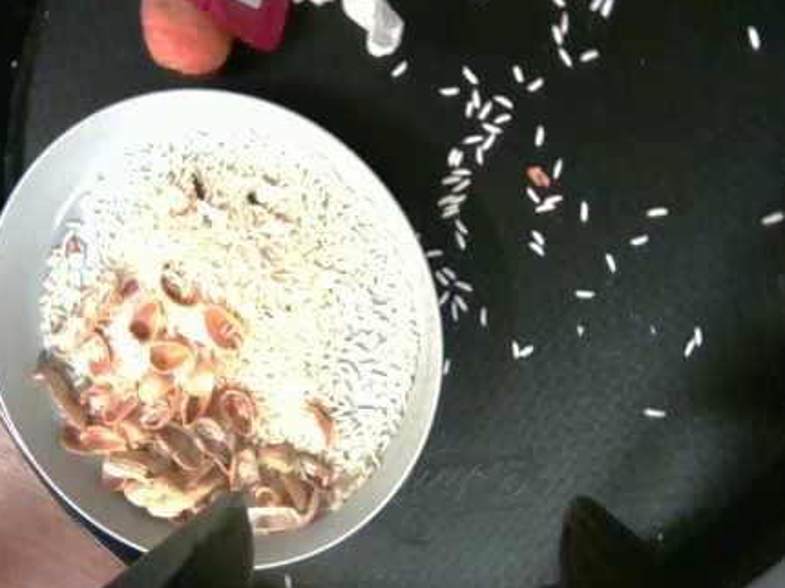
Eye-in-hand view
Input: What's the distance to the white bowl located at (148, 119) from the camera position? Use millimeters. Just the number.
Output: 220
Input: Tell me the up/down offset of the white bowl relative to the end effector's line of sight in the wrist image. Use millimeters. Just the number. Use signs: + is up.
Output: 44
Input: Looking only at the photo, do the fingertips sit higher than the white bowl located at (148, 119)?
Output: no
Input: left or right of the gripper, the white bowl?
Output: left
